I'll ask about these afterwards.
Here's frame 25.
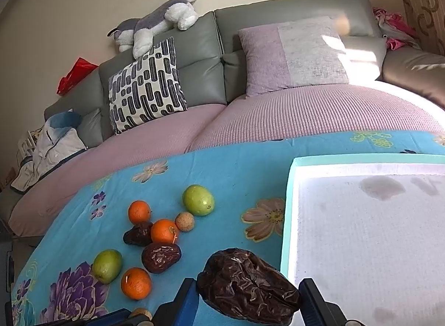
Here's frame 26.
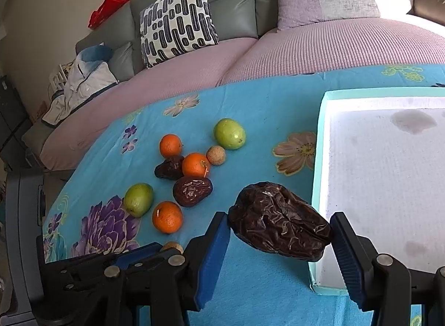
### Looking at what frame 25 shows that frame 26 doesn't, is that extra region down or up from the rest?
Up.

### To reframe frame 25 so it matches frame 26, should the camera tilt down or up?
Down.

